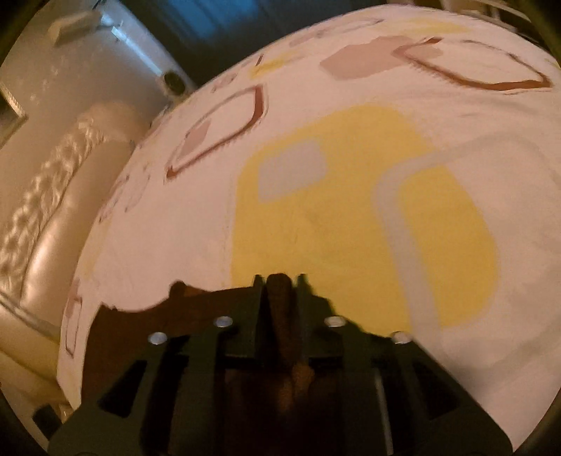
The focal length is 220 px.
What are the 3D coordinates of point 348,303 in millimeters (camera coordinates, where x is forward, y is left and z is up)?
(123, -42, -47)

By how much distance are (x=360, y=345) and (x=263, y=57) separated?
101.6 cm

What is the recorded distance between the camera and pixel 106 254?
1.481ft

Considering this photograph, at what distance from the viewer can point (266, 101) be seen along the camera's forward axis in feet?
1.185

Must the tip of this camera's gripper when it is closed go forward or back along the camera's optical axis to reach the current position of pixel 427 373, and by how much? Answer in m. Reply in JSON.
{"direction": "back", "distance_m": 0.084}

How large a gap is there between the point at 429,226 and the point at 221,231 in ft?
0.623

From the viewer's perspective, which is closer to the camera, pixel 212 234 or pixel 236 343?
pixel 236 343

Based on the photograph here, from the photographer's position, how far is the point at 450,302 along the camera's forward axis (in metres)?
0.089

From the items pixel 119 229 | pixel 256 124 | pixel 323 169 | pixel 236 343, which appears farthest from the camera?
pixel 119 229

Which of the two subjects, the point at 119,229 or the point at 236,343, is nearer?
the point at 236,343

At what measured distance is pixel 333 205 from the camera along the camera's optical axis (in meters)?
0.167

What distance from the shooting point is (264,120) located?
31.4 cm

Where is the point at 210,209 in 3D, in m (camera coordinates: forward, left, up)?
(0.254, 0.085, 0.021)

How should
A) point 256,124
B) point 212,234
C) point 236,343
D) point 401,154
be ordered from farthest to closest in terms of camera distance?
point 256,124, point 212,234, point 401,154, point 236,343

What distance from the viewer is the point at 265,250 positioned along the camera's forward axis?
178 mm

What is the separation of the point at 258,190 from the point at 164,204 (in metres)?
0.218

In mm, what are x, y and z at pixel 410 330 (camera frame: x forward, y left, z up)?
(95, -73, -58)

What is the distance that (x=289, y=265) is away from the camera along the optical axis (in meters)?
0.159

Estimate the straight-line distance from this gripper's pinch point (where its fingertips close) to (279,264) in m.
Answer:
0.036

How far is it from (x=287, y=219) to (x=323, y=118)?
145 millimetres

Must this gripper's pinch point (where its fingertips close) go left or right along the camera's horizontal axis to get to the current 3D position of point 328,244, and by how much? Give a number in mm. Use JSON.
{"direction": "right", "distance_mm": 33}

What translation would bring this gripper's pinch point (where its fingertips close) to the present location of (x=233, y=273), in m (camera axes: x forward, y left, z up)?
(0.054, 0.042, -0.004)

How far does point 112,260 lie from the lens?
39.5 centimetres

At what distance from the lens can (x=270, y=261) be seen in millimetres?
170

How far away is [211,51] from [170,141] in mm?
2171

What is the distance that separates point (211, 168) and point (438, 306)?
32.6cm

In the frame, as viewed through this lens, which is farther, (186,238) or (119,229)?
(119,229)
